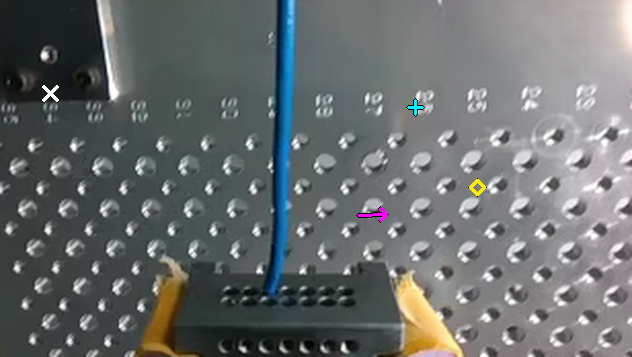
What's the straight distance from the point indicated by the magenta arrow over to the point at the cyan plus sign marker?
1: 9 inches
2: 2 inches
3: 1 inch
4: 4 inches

2

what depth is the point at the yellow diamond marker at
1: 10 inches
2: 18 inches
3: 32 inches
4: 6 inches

1

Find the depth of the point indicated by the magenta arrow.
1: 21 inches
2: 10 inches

2

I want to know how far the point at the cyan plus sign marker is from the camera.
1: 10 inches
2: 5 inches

1

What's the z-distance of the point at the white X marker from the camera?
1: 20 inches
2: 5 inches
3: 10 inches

3

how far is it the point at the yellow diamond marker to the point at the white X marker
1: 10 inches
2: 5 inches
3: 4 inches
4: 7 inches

4

